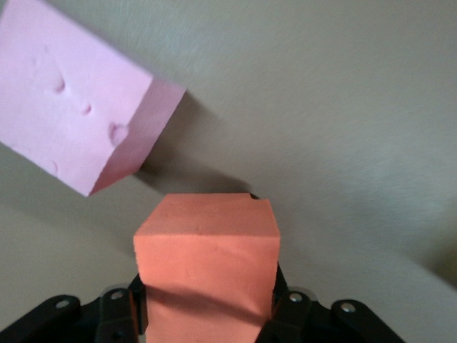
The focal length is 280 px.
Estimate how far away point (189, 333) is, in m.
0.133
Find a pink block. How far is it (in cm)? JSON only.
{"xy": [71, 93], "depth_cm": 11.2}
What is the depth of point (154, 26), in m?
0.158
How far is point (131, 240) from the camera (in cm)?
19.0
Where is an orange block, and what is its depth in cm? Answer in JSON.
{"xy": [207, 269], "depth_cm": 12.1}
